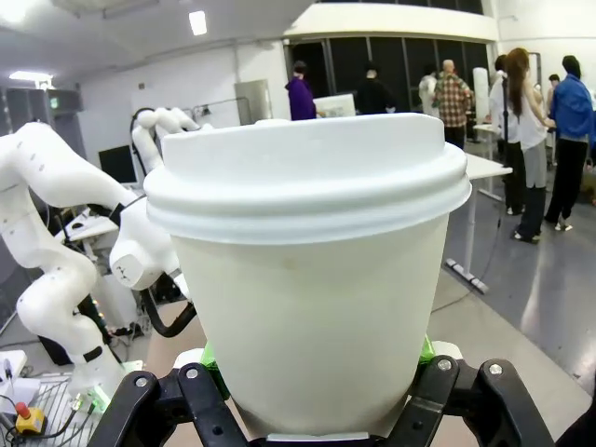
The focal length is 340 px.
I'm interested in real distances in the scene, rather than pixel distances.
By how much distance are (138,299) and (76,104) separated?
4.878 metres

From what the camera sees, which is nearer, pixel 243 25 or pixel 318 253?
pixel 318 253

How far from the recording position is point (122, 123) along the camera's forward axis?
215.50 inches

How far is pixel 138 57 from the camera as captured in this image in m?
4.890

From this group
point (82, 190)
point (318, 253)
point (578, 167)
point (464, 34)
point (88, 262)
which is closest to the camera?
point (318, 253)

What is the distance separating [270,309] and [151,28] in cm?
445.0

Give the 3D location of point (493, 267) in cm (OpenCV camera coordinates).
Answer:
(150.3, 26.9, 230.2)

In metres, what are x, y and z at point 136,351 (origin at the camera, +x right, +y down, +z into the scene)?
(-1.100, 0.809, 2.033)

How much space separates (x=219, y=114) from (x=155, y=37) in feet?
6.789

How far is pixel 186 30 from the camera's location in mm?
3966

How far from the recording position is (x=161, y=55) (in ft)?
17.263

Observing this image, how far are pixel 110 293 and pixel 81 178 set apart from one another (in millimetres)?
1970

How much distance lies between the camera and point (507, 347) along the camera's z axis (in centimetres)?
158.0

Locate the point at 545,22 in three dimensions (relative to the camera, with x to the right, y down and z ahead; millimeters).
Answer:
(4515, -3833, 4057)

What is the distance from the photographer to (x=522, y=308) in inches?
71.12

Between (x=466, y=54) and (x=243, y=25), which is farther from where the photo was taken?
(x=466, y=54)

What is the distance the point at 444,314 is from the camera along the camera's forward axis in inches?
78.18

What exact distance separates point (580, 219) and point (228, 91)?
5.810 m

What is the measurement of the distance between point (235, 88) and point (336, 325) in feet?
20.953

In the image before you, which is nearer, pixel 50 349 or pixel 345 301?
pixel 345 301

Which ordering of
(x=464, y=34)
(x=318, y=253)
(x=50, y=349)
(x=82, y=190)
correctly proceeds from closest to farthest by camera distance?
(x=318, y=253) → (x=82, y=190) → (x=50, y=349) → (x=464, y=34)

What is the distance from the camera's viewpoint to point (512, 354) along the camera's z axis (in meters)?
1.524

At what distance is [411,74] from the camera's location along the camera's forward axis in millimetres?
6178
